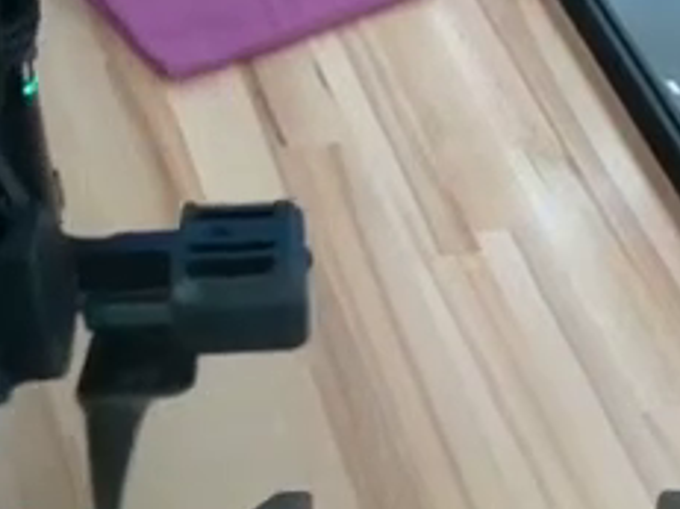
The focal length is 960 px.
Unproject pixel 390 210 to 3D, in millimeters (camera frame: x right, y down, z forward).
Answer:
(28, -22, 513)

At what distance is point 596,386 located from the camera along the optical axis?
48.0 centimetres

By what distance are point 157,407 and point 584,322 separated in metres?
0.232

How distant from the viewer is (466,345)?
1.551 feet

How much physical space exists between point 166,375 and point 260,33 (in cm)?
35.0

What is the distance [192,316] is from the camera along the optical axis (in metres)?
0.228

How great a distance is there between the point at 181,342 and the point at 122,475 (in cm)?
6.3

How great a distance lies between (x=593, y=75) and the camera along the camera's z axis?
635 millimetres

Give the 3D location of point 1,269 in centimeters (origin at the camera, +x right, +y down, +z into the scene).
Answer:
(-6.3, 0.3, 18.3)

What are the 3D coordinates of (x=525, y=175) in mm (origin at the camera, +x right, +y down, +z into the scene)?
(110, -46, 560)

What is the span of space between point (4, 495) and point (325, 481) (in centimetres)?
12.9

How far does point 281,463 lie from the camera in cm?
40.7

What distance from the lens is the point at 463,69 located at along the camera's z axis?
600mm

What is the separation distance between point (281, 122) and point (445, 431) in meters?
0.195

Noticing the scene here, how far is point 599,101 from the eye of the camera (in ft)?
2.030

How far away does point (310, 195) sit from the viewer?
0.503 m

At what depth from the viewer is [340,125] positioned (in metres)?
0.540
